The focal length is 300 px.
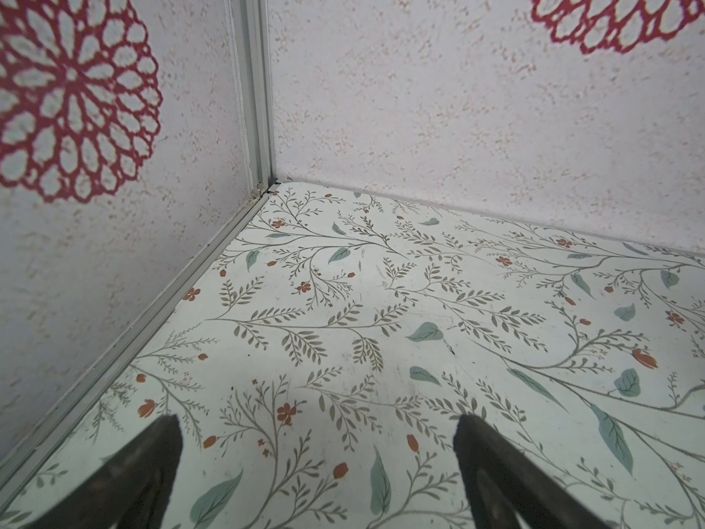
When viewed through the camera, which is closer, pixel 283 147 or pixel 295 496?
pixel 295 496

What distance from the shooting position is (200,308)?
246 millimetres

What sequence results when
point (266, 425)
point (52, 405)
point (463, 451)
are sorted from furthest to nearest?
1. point (52, 405)
2. point (266, 425)
3. point (463, 451)

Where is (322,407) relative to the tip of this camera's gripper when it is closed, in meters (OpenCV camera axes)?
(-0.012, 0.042, 0.106)

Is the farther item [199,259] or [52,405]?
[199,259]

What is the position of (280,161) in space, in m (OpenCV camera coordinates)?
(-0.117, -0.154, 0.459)

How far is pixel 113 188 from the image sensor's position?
0.232m

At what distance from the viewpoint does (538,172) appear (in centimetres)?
39.5

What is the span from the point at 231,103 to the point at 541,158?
0.387 metres

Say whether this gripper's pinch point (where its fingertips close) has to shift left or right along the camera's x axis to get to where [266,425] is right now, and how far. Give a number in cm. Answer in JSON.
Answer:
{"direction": "left", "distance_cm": 4.7}

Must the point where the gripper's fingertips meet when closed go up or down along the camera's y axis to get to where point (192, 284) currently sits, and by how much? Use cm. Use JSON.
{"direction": "up", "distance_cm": 3.2}

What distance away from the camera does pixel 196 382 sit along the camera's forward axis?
7.91 inches

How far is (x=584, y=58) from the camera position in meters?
0.322

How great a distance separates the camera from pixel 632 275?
12.96 inches

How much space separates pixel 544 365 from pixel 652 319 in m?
0.125

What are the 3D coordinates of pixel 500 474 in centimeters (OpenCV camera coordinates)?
(3.6, 4.9, 7.8)

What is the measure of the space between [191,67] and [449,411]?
37.3cm

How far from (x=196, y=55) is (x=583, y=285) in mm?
445

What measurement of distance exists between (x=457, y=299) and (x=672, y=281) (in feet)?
0.726

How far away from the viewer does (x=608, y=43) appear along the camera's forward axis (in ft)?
1.026

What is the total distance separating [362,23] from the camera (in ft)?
1.108

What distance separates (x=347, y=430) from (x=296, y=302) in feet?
0.361

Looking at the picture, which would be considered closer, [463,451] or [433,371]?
[463,451]

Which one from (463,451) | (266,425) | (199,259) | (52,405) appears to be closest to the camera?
(463,451)

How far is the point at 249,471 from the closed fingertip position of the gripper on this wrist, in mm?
110

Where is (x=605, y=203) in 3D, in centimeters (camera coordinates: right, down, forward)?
(31.2, -7.2, 40.1)

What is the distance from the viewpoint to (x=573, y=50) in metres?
0.320
